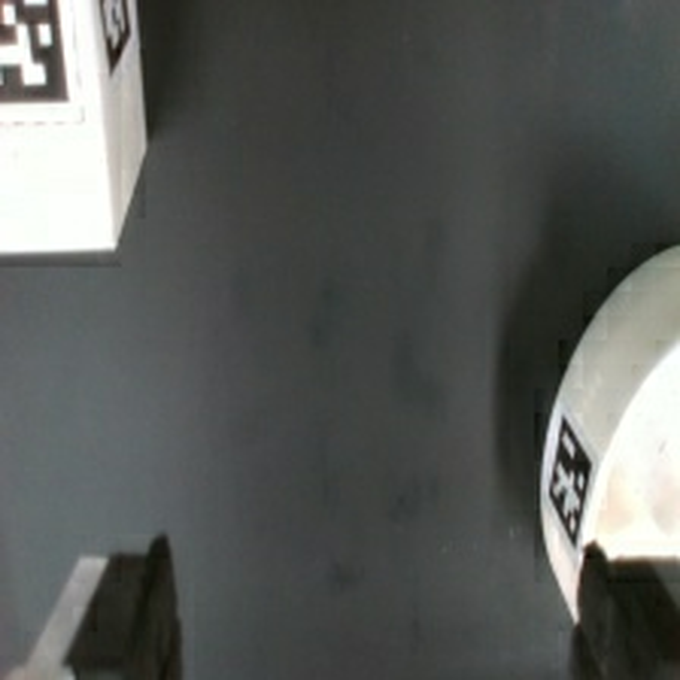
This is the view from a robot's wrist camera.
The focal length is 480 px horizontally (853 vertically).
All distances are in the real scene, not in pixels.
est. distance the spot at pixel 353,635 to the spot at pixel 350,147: 0.114 m
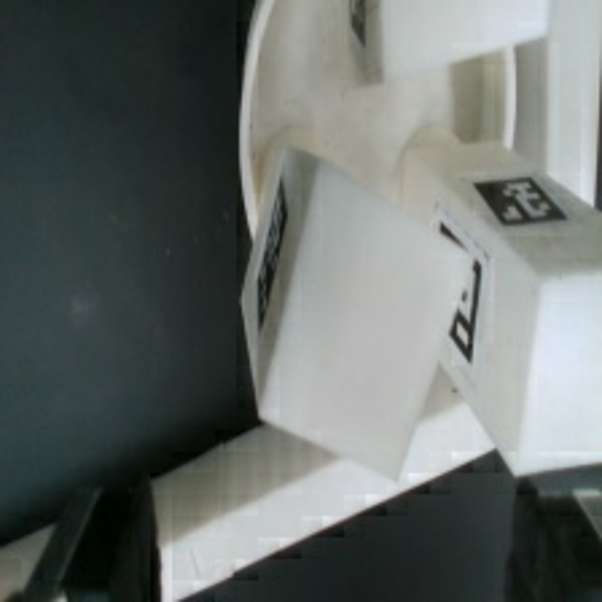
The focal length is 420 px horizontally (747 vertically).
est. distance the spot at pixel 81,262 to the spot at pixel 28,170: 0.029 m
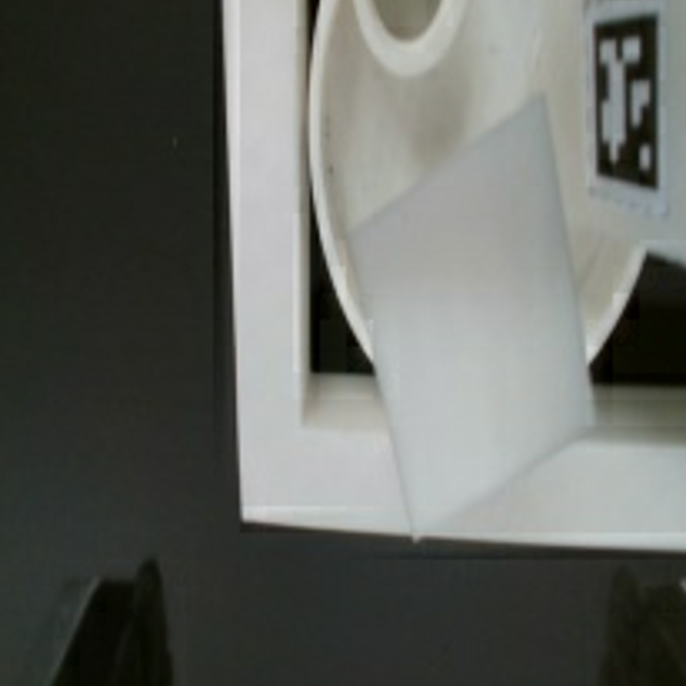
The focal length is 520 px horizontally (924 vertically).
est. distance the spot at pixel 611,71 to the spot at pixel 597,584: 0.129 m
